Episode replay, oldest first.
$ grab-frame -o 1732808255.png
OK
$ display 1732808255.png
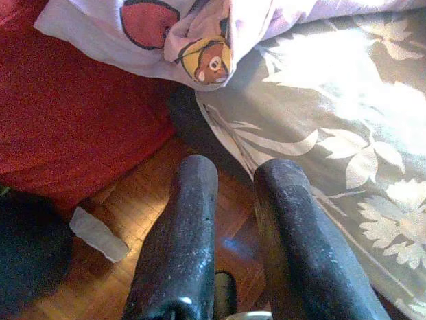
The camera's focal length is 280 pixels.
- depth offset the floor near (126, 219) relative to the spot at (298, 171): 22.2 inches.
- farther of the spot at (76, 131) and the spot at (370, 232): The spot at (76, 131).
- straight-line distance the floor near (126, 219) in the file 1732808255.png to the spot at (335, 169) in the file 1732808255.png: 19.8 inches.
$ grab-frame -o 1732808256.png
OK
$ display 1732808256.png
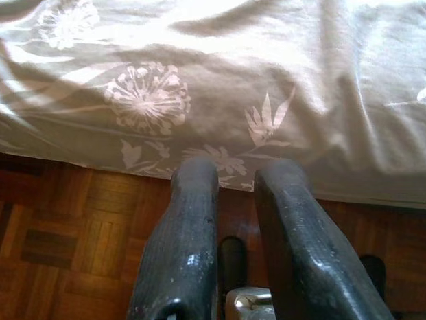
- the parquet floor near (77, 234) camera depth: 27.6 inches.
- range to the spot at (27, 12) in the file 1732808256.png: 11.2 inches.
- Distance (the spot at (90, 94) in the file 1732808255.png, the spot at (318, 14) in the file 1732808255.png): 13.3 inches.
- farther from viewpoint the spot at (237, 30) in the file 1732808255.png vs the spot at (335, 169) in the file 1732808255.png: The spot at (335, 169) in the file 1732808255.png.
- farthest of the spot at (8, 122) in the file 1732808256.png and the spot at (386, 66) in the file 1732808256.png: The spot at (8, 122) in the file 1732808256.png.
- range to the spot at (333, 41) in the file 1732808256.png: 10.6 inches.
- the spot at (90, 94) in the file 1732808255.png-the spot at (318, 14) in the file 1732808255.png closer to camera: The spot at (318, 14) in the file 1732808255.png.
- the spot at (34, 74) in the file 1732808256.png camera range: 11.3 inches.
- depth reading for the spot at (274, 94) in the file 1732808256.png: 10.8 inches.
